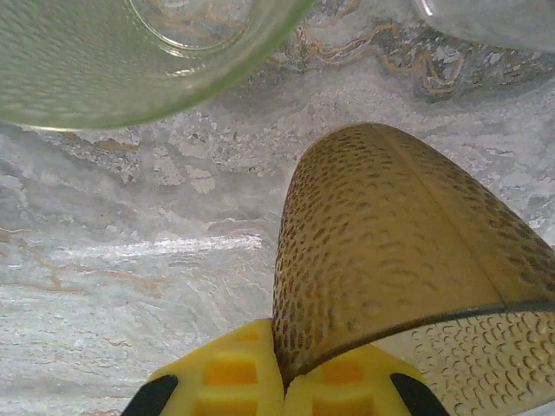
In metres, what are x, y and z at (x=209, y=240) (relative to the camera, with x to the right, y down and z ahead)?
(-0.037, 0.017, 0.182)

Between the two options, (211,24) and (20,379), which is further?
(20,379)

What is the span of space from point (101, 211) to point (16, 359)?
0.390 feet

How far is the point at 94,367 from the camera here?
0.696 ft

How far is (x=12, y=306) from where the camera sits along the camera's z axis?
19.0cm

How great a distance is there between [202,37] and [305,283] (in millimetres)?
121

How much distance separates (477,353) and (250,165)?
0.389 feet

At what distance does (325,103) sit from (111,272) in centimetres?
14.5

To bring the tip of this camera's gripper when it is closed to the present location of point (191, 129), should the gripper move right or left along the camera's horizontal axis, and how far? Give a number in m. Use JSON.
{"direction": "left", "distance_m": 0.042}

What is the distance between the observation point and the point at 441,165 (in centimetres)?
8.2

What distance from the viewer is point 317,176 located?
0.095 metres

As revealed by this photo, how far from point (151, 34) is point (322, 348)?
0.141 metres

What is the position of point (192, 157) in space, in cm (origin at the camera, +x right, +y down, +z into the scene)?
(-4.1, -2.5, 16.4)

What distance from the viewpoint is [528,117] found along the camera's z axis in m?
0.168

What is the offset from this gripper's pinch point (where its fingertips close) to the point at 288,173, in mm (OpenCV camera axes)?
(4, -53, 77)

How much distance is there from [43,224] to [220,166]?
96mm

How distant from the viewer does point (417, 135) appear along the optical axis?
167 mm

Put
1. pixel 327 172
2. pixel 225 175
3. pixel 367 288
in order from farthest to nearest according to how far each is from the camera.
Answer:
1. pixel 225 175
2. pixel 327 172
3. pixel 367 288

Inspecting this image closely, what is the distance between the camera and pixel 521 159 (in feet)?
0.579

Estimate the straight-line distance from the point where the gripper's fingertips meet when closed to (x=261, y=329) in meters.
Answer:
0.013

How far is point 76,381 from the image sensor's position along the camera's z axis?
21.6 centimetres

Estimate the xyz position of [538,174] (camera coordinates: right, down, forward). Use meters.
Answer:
(0.140, -0.018, 0.180)

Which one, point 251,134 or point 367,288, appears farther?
point 251,134

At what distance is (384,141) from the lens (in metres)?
0.094

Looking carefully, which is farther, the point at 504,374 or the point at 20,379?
the point at 20,379

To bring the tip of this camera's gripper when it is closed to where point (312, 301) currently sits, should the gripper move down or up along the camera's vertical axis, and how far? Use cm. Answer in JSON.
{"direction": "up", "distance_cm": 1.7}

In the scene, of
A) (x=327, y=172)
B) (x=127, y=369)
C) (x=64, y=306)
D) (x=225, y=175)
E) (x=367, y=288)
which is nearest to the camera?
(x=367, y=288)
